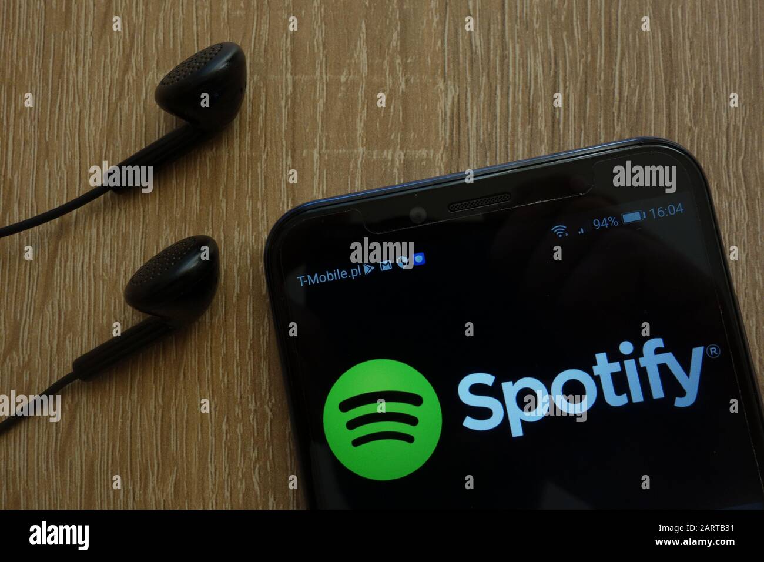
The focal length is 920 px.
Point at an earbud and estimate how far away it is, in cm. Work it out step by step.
Location: (191, 106)
Opposite edges: (117, 193), (240, 47)
Span in the image = √((240 − 117)² + (193 − 47)²) = 191 px
Physical span ≈ 3.0 cm
Distance from the camera = focal length × physical span ÷ span in the image = 920 × 3.0 ÷ 191 = 14.5 cm
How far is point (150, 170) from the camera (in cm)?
15.2
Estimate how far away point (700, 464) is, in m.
0.144
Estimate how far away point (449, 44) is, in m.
0.154
